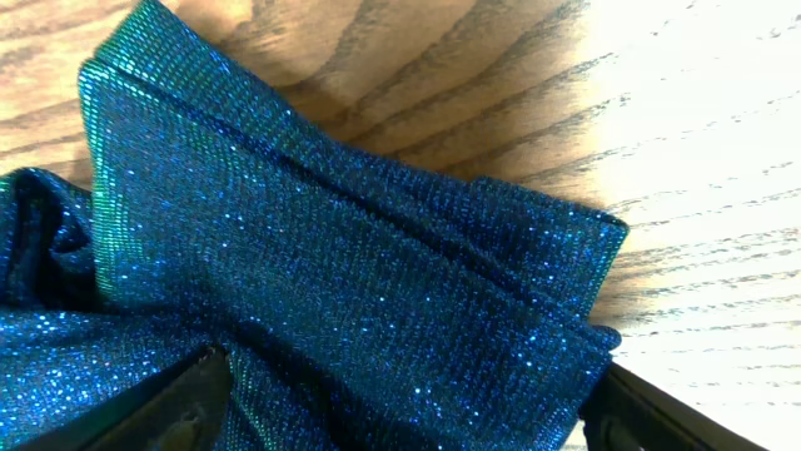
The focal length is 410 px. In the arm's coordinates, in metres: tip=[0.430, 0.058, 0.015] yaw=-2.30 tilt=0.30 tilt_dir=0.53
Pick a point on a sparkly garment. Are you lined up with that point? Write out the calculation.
Sparkly garment: pixel (388, 283)
Spot straight below the gripper: (399, 370)
Error right in the picture ≈ -0.004 m
Error up in the picture ≈ 0.021 m
Picture right, in the arm's axes = (cos(yaw), sin(yaw)) = (cos(-2.30), sin(-2.30)) = (-0.666, -0.746)
Picture up, in the arm's axes = (-sin(yaw), cos(yaw)) = (0.746, -0.666)
Move = error right · picture right + error up · picture up = -0.004 · (-0.666, -0.746) + 0.021 · (0.746, -0.666) = (0.018, -0.011) m
Target = tip + move = (0.430, 0.058) + (0.018, -0.011) = (0.448, 0.047) m
Length of the move = √(0.018² + (-0.011)²) = 0.021 m
Lined up (within 0.02 m)? 0.021 ≥ 0.02, so no
